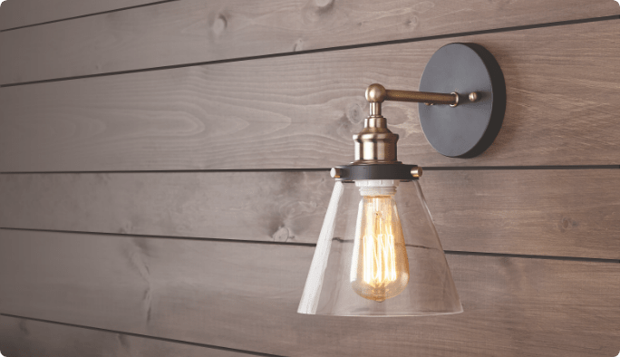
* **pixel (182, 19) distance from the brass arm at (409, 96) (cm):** 52.2
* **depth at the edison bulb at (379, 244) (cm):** 84.2
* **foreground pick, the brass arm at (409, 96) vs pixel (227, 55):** brass arm at (409, 96)
